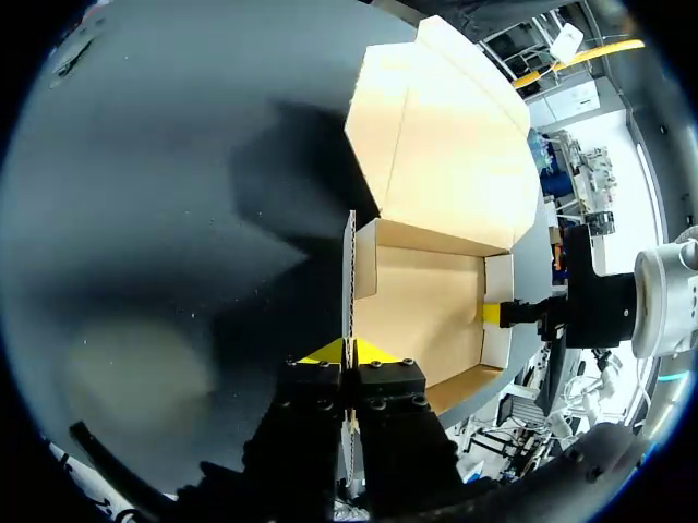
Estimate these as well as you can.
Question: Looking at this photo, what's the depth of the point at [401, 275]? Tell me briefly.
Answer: Estimated at 18.4 centimetres.

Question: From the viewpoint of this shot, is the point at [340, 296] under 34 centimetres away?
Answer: yep

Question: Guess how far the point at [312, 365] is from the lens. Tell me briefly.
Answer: Approximately 8.1 centimetres.

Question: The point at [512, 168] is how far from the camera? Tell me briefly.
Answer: It's 17.7 centimetres away.

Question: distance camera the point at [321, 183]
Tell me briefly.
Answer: Looks like 15.8 centimetres.

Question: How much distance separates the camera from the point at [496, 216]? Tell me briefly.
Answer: Estimated at 18.4 centimetres.

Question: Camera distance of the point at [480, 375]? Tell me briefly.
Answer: The point at [480, 375] sits about 20.4 centimetres away.

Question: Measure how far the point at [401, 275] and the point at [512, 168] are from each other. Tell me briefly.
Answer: They're about 15.8 centimetres apart.

